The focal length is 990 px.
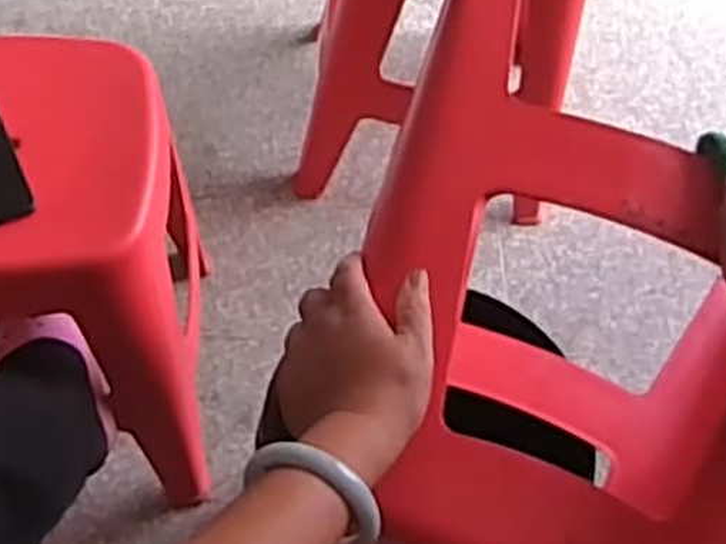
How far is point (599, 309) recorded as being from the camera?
4.651 ft

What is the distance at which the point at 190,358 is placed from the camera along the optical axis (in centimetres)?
106.4

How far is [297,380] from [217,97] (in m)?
1.021

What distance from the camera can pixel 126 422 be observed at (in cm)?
103.2

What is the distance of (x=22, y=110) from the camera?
901mm

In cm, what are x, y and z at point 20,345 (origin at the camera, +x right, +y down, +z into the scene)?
(-34.2, 7.4, 95.8)

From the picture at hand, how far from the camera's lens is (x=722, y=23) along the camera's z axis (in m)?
1.765

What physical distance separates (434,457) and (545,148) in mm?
221

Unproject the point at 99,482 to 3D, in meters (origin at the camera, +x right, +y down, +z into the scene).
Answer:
(-0.328, 0.261, 1.204)

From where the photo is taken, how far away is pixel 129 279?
0.871 metres

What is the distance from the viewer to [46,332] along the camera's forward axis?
96.1 cm

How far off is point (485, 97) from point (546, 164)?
0.210 ft

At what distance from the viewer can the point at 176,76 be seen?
61.54 inches

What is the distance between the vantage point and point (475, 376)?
936 millimetres

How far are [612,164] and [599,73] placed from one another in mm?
1069

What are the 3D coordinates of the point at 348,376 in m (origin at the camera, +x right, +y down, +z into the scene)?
(-0.009, 0.059, 0.564)
